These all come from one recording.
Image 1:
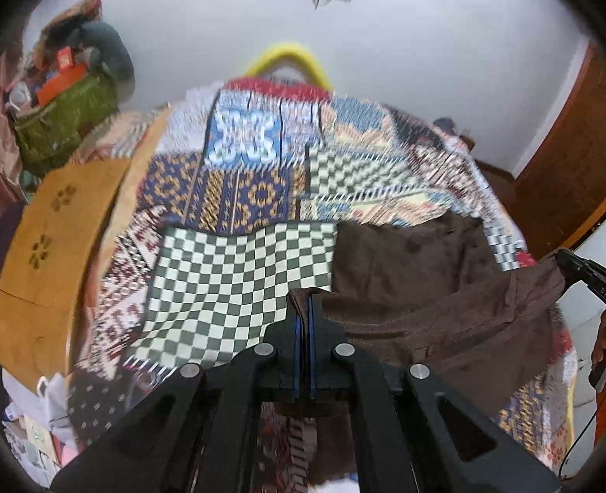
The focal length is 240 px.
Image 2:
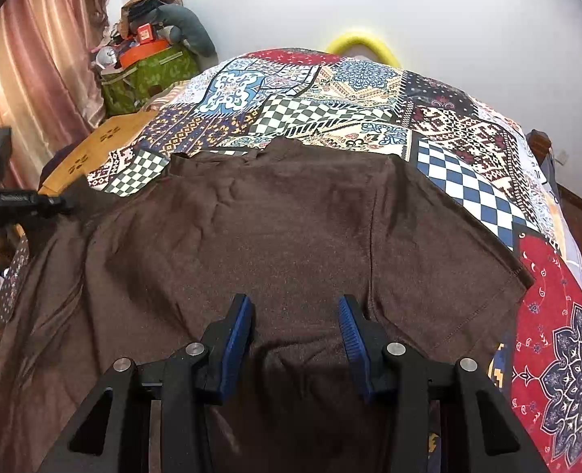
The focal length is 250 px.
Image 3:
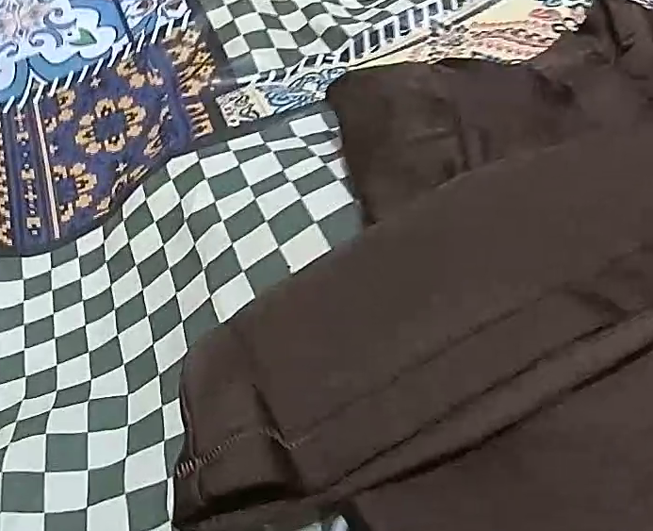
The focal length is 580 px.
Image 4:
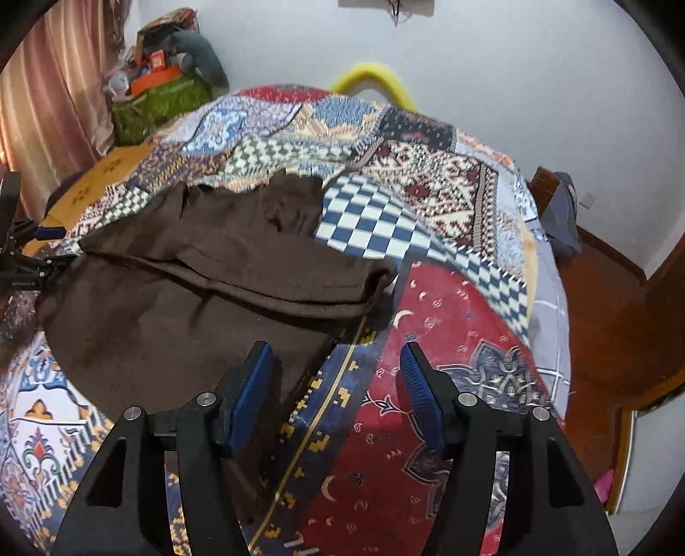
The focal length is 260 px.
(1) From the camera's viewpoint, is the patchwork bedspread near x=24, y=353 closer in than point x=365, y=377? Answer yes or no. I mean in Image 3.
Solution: No
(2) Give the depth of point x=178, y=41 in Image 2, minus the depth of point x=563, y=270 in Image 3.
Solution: 872 mm
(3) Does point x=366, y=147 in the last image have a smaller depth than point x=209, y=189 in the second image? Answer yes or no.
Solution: No
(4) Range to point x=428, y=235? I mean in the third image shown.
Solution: 160 mm
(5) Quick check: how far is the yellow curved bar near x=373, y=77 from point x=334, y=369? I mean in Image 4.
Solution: 1283 mm
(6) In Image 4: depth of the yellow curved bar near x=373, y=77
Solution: 936 mm
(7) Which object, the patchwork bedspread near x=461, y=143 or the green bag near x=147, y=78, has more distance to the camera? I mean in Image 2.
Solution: The green bag
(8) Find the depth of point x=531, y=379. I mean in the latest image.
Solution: 127 mm
